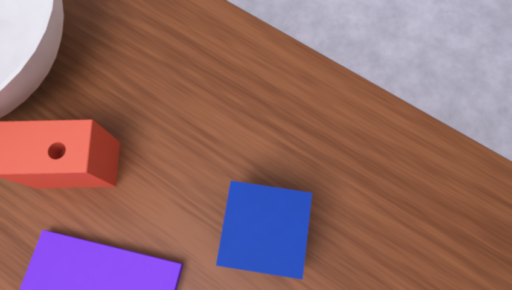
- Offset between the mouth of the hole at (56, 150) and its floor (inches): 0.6 in
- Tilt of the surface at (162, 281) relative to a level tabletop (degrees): 0 deg
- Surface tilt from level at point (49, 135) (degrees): 0 deg
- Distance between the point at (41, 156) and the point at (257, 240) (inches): 5.8 in
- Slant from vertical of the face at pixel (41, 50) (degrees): 9 deg
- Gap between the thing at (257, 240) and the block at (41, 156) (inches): 3.6 in
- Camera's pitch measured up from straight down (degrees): 16 deg
